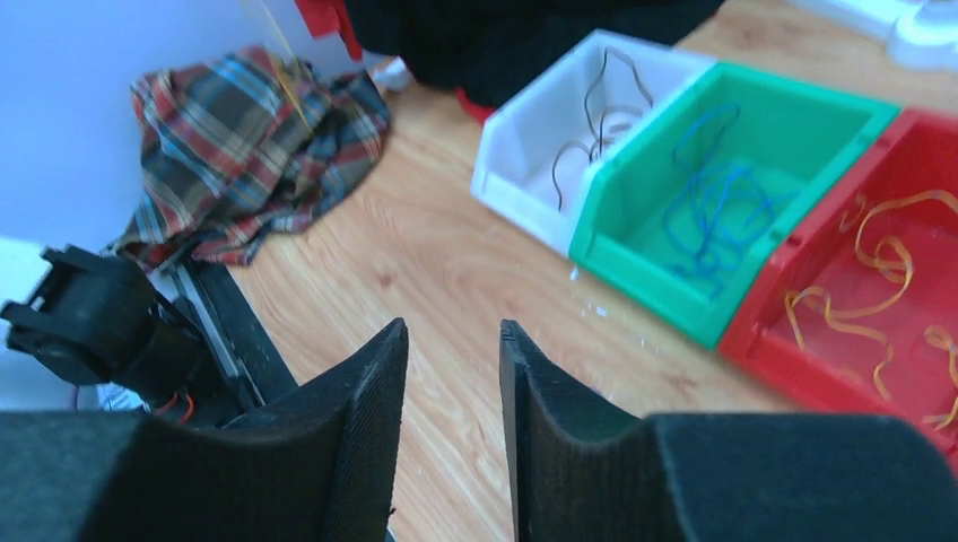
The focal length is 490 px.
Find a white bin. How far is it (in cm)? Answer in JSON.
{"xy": [540, 121], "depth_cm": 43.4}
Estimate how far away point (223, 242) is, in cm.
54.0
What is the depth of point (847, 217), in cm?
29.1
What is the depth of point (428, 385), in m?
0.37
